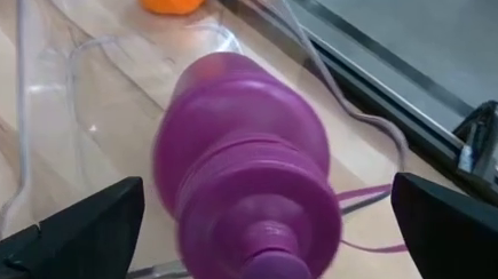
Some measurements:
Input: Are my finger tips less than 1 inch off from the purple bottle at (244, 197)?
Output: Yes.
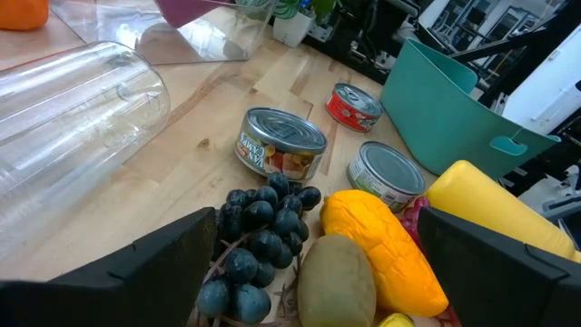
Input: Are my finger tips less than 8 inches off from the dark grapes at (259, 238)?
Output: Yes.
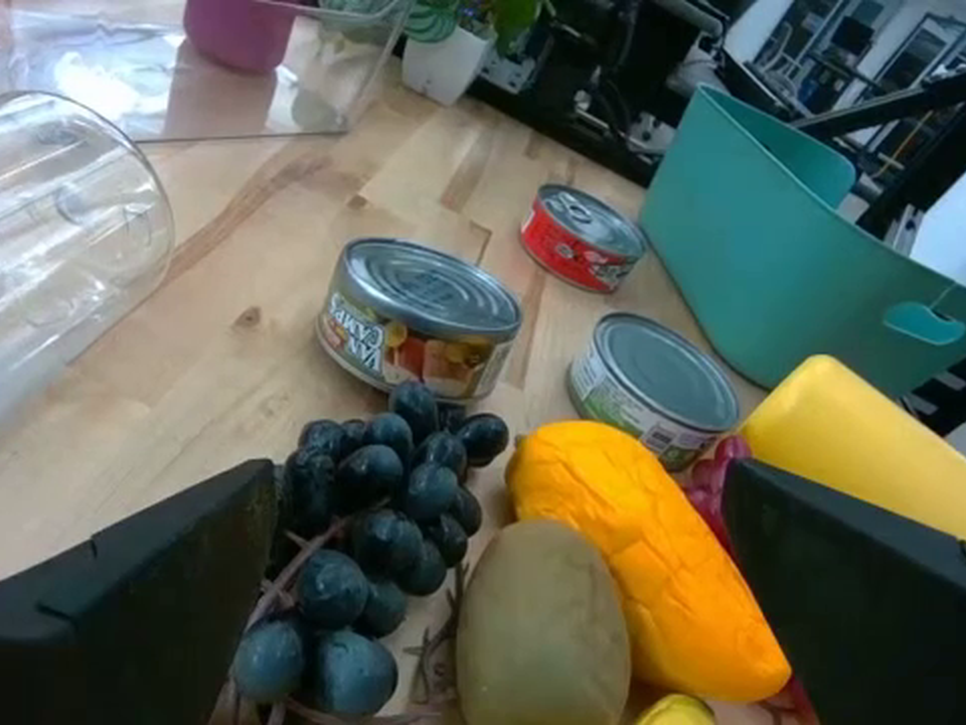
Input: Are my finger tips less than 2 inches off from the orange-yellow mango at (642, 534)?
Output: No.
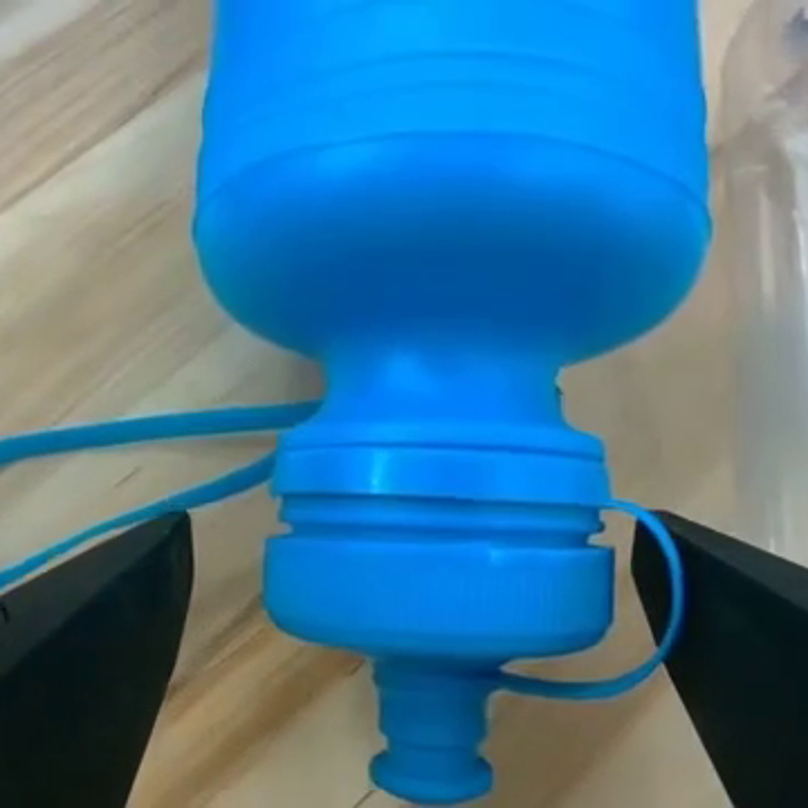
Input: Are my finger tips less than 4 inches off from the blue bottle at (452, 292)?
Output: Yes.
